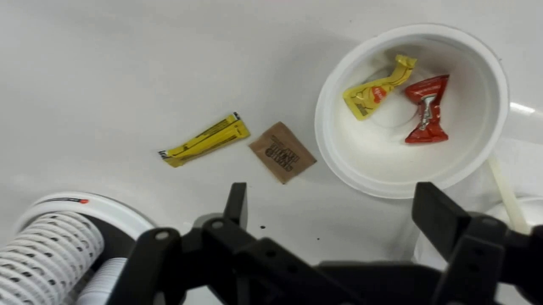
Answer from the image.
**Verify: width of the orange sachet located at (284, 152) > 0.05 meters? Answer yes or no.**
Yes

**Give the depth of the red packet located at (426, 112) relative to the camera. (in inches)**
Maybe 11.9 inches.

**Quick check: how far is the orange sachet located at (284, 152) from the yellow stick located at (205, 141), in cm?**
I get 8.8 centimeters.

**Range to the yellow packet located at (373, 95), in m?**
It's about 0.290 meters away.

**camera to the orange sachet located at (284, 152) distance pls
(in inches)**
Maybe 13.5 inches.

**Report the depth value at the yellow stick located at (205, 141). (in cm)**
It's 34.6 centimeters away.

